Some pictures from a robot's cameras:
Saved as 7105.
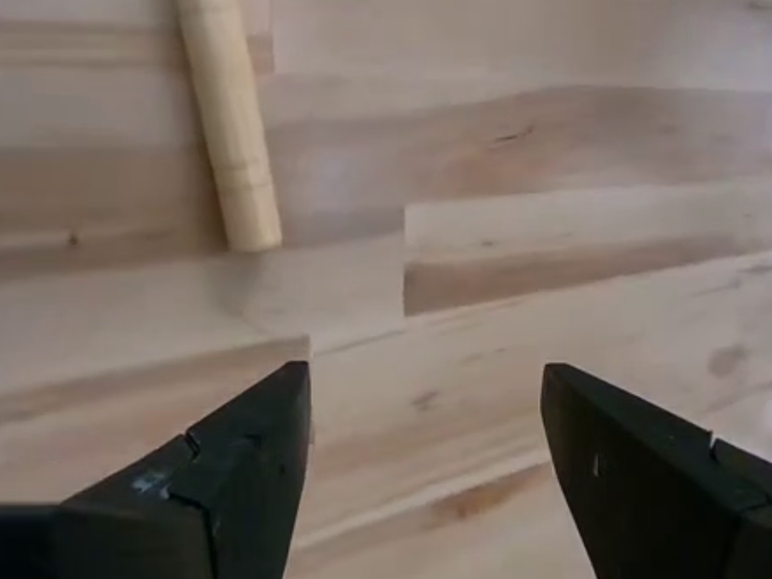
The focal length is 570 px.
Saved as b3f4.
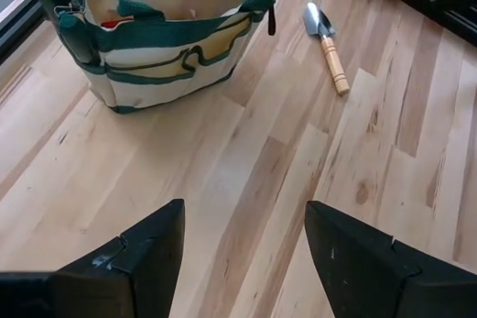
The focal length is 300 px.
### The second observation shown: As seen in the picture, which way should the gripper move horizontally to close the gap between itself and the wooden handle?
right

